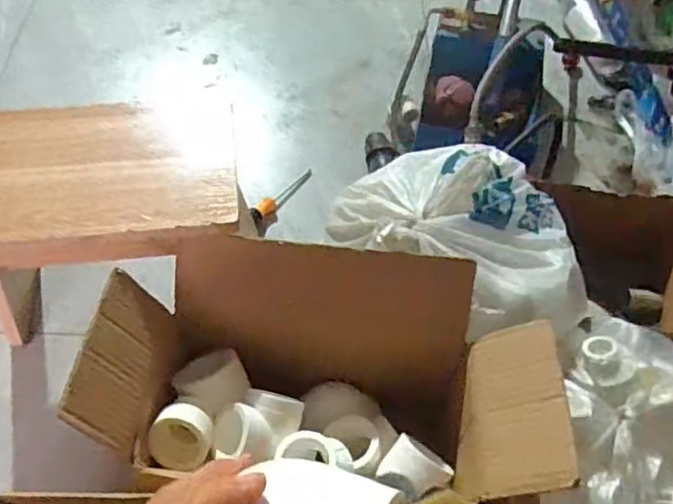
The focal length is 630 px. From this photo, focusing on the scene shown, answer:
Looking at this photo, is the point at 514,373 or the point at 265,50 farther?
the point at 265,50

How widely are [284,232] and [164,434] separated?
1.418 ft

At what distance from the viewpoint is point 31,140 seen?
0.728 metres

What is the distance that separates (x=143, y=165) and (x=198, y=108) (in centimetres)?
47.8

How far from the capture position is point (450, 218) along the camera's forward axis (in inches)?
28.32

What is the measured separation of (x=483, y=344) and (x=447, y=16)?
2.183ft

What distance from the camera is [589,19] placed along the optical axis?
1216mm

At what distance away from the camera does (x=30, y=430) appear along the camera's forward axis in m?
0.791

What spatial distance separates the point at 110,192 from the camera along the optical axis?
0.689m

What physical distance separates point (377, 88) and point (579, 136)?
1.185 feet

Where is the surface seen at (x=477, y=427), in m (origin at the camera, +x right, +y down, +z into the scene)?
(0.138, 0.173, 0.635)

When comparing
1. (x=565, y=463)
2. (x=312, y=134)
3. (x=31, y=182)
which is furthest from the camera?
(x=312, y=134)

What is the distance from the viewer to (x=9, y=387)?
0.827 metres

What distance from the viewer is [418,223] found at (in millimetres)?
717

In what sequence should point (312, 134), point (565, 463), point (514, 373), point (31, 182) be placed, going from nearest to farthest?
point (565, 463), point (514, 373), point (31, 182), point (312, 134)

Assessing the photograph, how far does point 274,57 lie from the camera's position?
1.220 metres

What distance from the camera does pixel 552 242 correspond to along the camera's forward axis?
2.422 feet

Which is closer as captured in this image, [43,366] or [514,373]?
[514,373]

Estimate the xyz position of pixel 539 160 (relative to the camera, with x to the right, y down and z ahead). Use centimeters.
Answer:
(32.3, -14.6, 104.0)

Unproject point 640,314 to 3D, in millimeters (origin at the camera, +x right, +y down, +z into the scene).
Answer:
(414, 85, 899)

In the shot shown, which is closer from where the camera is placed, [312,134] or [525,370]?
[525,370]

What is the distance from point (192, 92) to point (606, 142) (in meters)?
0.737

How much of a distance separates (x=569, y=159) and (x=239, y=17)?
2.306 feet
